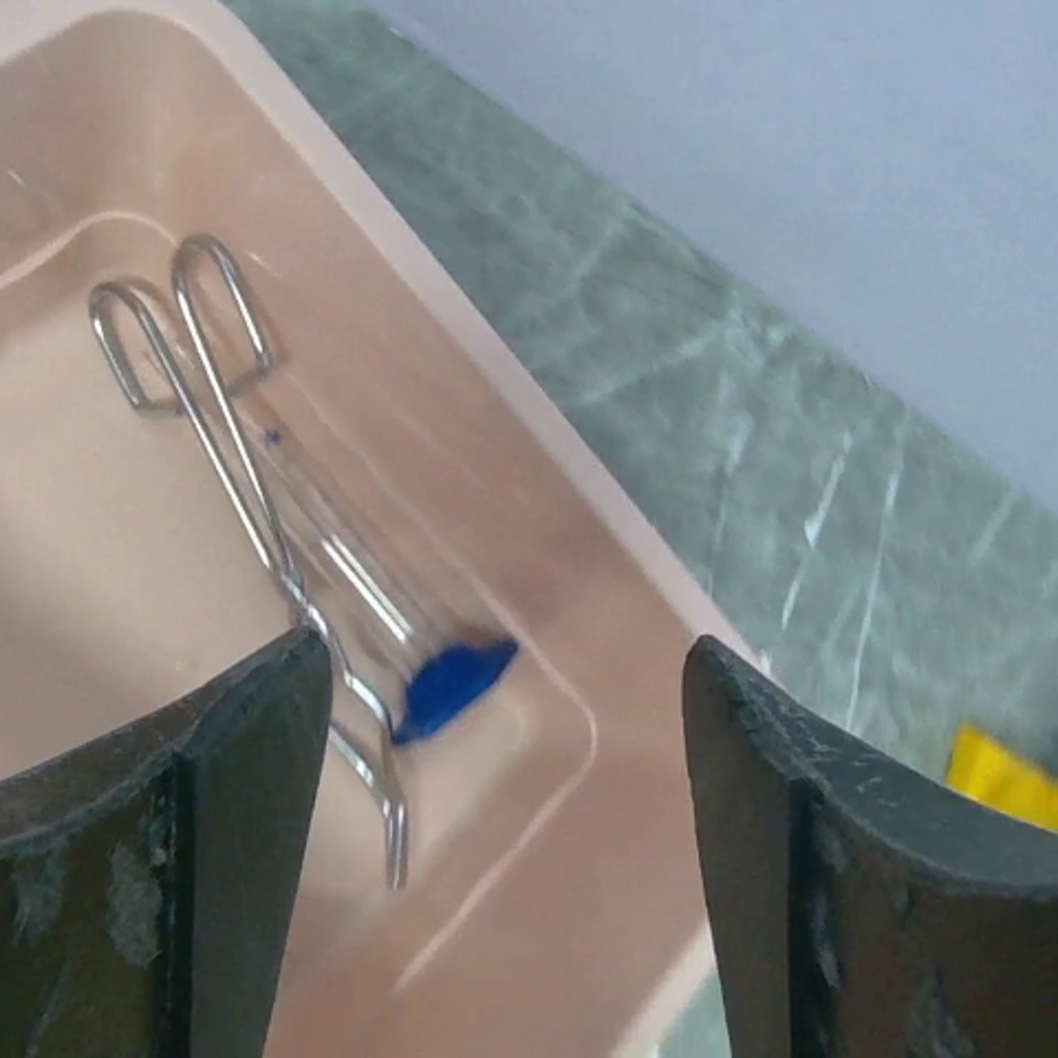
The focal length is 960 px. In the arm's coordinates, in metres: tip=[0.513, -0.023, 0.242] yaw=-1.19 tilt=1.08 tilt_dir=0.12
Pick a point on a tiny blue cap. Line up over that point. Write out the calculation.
Tiny blue cap: at (457, 682)
Going straight down, the gripper lands at: (257, 653)
Gap right in the image: about 0.062 m
Gap up in the image: about -0.010 m
Image right, in the arm's axes = (cos(yaw), sin(yaw)) = (cos(-1.19), sin(-1.19)) = (0.372, -0.928)
Image up, in the arm's axes = (-sin(yaw), cos(yaw)) = (0.928, 0.372)
Move = gap right * image right + gap up * image up = 0.062 * (0.372, -0.928) + (-0.010) * (0.928, 0.372) = (0.014, -0.061) m
Goal = tip + move = (0.513, -0.023) + (0.014, -0.061) = (0.527, -0.084) m
Length of the move = sqrt(0.014^2 + (-0.061)^2) = 0.063 m
Lined up to begin with (within 0.02 m)? 0.063 >= 0.02, so no
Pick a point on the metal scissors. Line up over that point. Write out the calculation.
Metal scissors: at (252, 474)
Going straight down, the gripper lands at: (257, 653)
Gap right in the image: about -0.006 m
Gap up in the image: about 0.065 m
Image right, in the arm's axes = (cos(yaw), sin(yaw)) = (cos(-1.19), sin(-1.19)) = (0.372, -0.928)
Image up, in the arm's axes = (-sin(yaw), cos(yaw)) = (0.928, 0.372)
Move = gap right * image right + gap up * image up = -0.006 * (0.372, -0.928) + 0.065 * (0.928, 0.372) = (0.058, 0.030) m
Goal = tip + move = (0.513, -0.023) + (0.058, 0.030) = (0.571, 0.007) m
Length of the move = sqrt(0.058^2 + 0.030^2) = 0.065 m
Lined up to begin with (within 0.02 m)? 0.065 >= 0.02, so no
